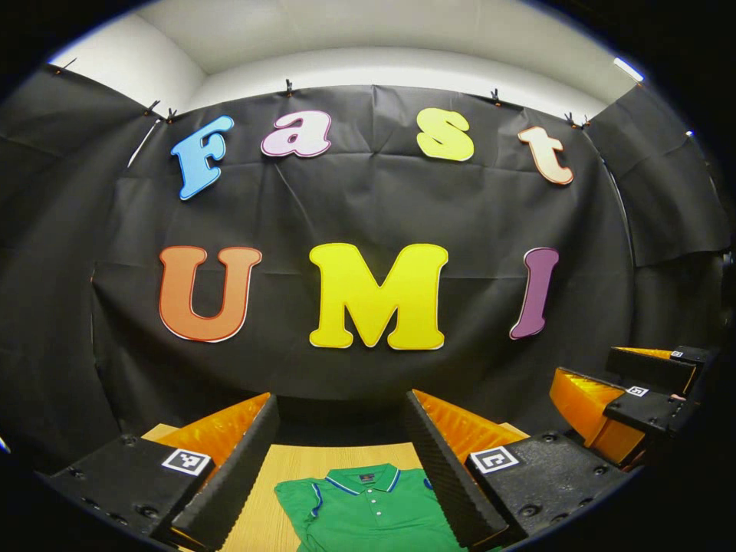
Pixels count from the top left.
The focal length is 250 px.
Less than 0.2 m between the lens and the spot at pixel 275,347? (Y/N) Answer: N
From the camera, how far is the spot at pixel 535,246 in metres? Answer in a sentence. Answer: In this image, the depth of the spot at pixel 535,246 is roughly 0.570 m.
Give me the range from the camera to the spot at pixel 207,340. Answer in metres. Answer in a sentence. Answer: In this image, the depth of the spot at pixel 207,340 is roughly 0.514 m.
